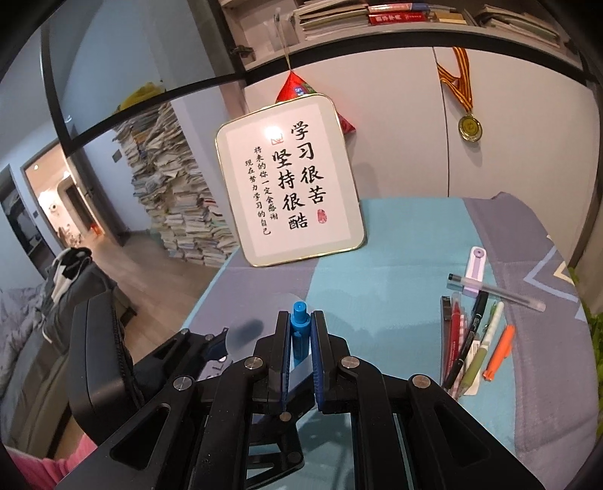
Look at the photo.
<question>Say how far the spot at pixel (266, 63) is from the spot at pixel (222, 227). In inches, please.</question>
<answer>The 3D distance between the spot at pixel (266, 63) and the spot at pixel (222, 227) comes to 30.1 inches.</answer>
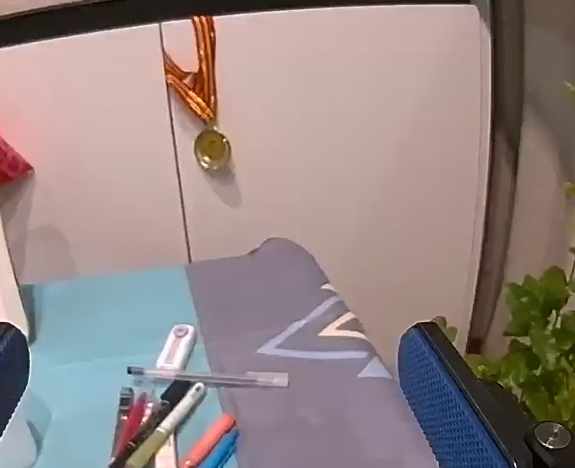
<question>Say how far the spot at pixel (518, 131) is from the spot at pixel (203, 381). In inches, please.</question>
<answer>The 3D distance between the spot at pixel (518, 131) and the spot at pixel (203, 381) comes to 28.5 inches.</answer>
